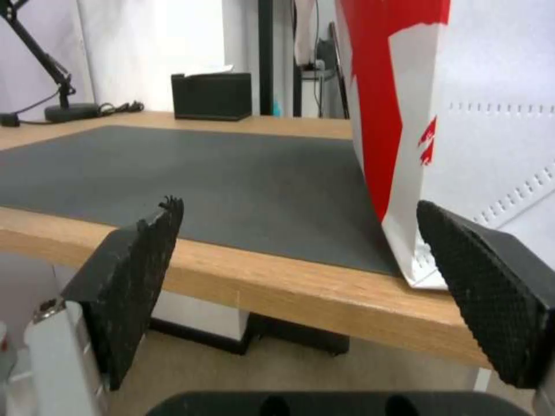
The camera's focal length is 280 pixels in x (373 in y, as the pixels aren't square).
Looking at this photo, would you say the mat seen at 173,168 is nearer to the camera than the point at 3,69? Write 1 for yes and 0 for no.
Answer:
1
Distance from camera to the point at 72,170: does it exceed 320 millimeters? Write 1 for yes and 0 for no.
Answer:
1
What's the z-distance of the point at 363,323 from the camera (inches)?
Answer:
7.8
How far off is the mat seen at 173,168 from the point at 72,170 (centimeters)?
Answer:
16.8
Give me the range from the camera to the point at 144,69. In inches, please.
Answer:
37.6
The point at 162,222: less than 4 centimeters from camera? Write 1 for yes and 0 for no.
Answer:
0
